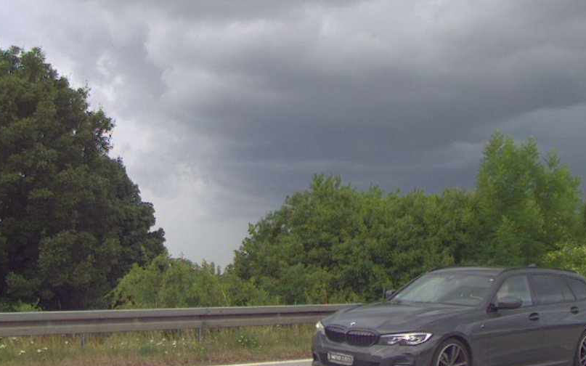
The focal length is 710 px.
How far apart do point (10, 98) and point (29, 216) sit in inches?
123

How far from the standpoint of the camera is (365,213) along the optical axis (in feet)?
73.0

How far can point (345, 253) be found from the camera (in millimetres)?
21145

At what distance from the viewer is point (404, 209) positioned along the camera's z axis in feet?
70.5

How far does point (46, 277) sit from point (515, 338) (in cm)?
1375

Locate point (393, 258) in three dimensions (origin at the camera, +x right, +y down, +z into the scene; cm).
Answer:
(273, 208, 2072)

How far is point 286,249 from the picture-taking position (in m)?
22.2

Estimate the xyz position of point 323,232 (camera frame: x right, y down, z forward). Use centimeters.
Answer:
(86, 143, 2195)

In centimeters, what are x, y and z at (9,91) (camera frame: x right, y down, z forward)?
(-762, -243, 1861)

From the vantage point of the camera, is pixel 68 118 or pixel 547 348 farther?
pixel 68 118

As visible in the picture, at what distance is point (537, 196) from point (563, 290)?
12744 millimetres

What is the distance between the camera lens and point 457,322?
9.22m

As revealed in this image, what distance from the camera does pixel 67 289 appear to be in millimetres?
20773

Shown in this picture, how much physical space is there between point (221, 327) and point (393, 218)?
10.4m

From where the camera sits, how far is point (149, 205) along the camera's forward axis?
1637 inches

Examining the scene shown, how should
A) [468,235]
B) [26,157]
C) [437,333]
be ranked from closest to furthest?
[437,333]
[26,157]
[468,235]

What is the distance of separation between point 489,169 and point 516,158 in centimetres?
78

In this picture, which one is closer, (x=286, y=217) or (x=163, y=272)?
(x=163, y=272)

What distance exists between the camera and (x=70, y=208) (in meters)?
19.2

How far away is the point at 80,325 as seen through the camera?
30.9ft

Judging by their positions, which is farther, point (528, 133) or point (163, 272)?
point (528, 133)

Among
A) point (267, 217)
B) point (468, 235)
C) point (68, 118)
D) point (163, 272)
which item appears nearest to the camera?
point (163, 272)

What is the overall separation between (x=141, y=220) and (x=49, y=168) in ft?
69.6
